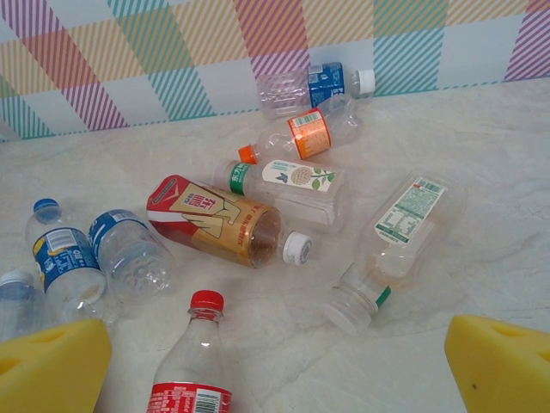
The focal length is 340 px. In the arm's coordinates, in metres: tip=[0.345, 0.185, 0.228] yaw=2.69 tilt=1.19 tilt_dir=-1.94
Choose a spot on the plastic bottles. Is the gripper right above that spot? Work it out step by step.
Plastic bottles: at (210, 222)
Where the gripper would land: below the image
Error right in the image ≈ -0.095 m
Error up in the image ≈ 0.174 m
Image right, in the arm's axes = (cos(yaw), sin(yaw)) = (cos(2.69), sin(2.69)) = (-0.900, 0.436)
Image up, in the arm's axes = (-sin(yaw), cos(yaw)) = (-0.436, -0.900)
Move = error right · image right + error up · image up = -0.095 · (-0.900, 0.436) + 0.174 · (-0.436, -0.900) = (0.010, -0.198) m
New position = tip + move = (0.345, 0.185) + (0.010, -0.198) = (0.355, -0.013) m
Distance to move = √(0.010² + (-0.198)²) = 0.198 m
Lined up (within 0.02 m)? 0.198 ≥ 0.02, so no
